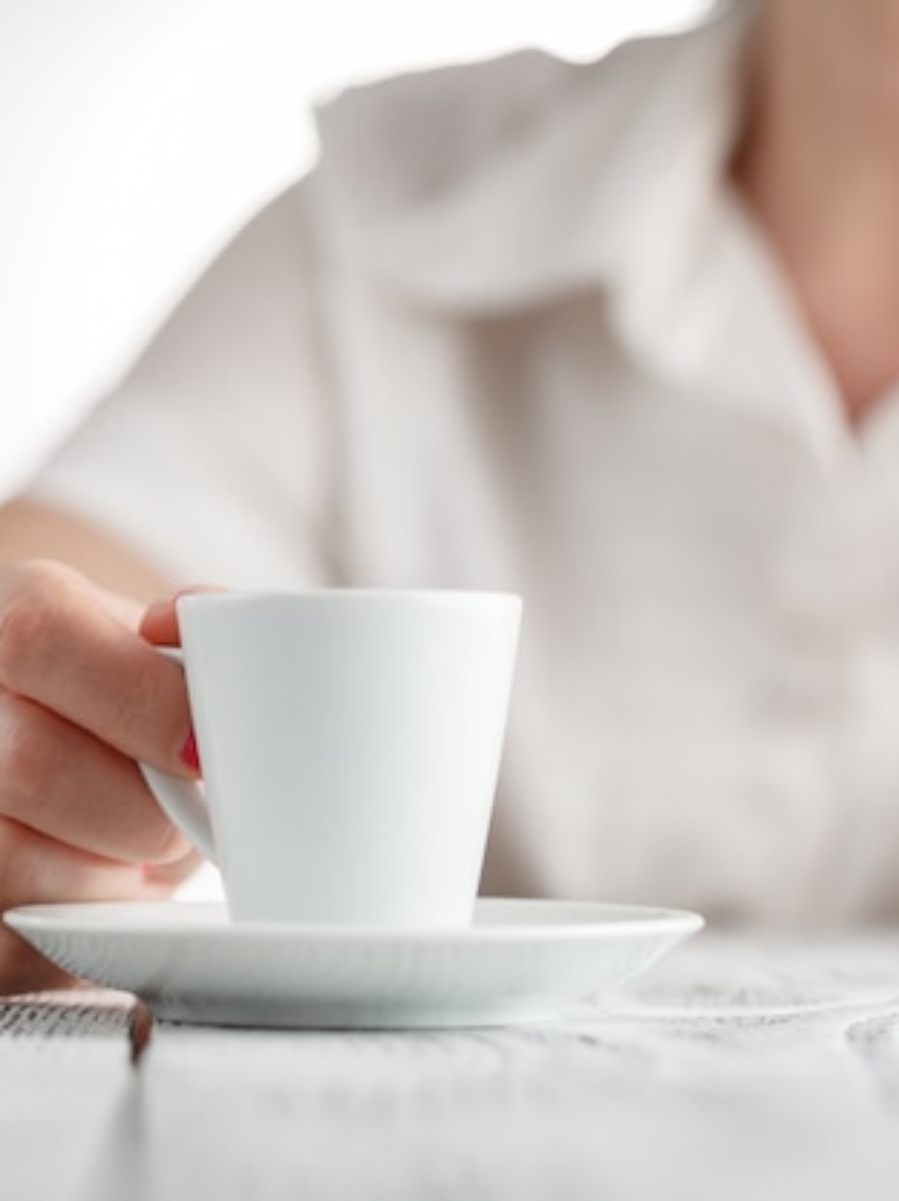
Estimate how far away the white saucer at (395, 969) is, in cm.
47.6
